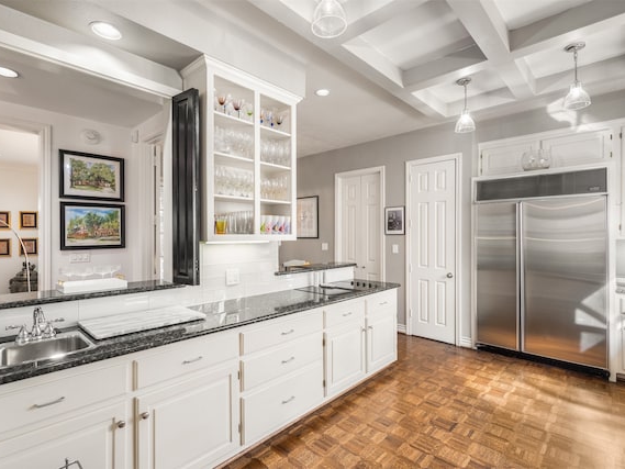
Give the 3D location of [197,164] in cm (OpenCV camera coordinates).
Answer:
(-73, -44, 211)

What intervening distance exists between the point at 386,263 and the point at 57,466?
4.00 metres

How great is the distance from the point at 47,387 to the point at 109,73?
169 cm

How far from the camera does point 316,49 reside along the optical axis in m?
2.52

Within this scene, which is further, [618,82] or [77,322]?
[618,82]

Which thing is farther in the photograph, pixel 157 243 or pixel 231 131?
pixel 157 243

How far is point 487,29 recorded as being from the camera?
7.36 feet

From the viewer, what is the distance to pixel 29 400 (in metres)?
1.23

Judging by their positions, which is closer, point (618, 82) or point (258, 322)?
point (258, 322)

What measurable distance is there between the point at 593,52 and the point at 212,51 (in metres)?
3.06

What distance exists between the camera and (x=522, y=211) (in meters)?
3.53

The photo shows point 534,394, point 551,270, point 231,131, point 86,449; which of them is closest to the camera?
point 86,449

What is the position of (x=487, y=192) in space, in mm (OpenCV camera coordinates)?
(1943, -466, 3802)

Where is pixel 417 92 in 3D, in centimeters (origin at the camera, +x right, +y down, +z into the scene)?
(103, -139, 333)

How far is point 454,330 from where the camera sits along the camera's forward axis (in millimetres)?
4111

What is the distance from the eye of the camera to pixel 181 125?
2.18 meters

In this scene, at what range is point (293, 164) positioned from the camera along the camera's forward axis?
275 cm

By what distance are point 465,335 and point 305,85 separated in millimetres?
3322

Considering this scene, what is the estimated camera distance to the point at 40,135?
2.91 m

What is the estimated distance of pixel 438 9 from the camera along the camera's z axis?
2.25 m

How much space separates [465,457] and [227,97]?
2.78 m

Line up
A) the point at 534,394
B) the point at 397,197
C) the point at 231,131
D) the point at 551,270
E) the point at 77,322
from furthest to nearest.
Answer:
the point at 397,197, the point at 551,270, the point at 534,394, the point at 231,131, the point at 77,322

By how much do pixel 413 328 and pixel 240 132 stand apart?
133 inches
